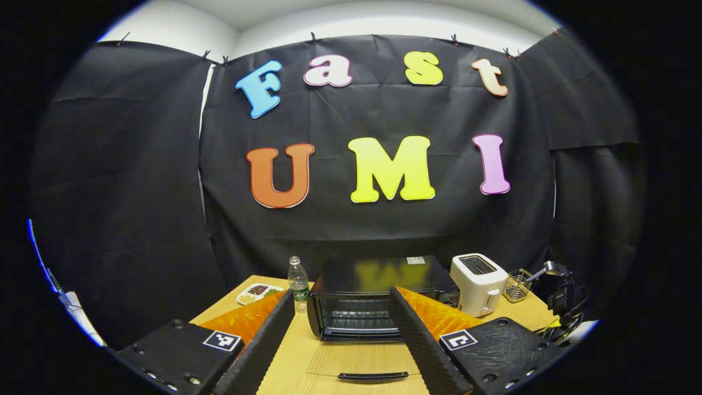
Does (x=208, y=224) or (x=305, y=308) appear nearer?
(x=305, y=308)

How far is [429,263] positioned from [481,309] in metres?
0.221

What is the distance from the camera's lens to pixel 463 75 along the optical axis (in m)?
0.722

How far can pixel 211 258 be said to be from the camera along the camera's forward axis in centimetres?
77.4

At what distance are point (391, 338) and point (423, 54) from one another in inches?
49.92

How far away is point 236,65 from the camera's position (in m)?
0.772

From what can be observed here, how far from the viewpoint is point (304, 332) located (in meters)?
0.434

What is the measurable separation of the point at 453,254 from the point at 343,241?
17.89 inches

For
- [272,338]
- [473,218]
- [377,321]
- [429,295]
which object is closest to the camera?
[272,338]

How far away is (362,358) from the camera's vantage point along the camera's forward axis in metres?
0.334

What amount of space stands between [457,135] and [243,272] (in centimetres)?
119.2

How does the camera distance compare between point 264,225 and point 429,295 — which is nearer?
point 429,295

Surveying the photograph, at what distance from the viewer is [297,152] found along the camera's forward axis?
80.1 cm

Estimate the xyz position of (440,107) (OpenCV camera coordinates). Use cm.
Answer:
(39.4, -45.1, 77.4)

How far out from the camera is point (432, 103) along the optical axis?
0.774m

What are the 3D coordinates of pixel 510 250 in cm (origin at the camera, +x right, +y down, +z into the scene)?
(73.3, 26.7, 71.4)

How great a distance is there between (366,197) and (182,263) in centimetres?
85.7

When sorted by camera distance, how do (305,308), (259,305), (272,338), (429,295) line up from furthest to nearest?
(305,308) → (429,295) → (259,305) → (272,338)

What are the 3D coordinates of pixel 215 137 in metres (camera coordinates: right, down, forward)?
(-0.631, -0.323, 0.782)

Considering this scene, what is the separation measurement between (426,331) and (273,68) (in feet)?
3.717

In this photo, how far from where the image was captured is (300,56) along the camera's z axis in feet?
2.532

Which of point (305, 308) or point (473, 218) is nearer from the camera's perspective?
point (305, 308)

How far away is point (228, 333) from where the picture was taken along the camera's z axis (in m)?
0.067
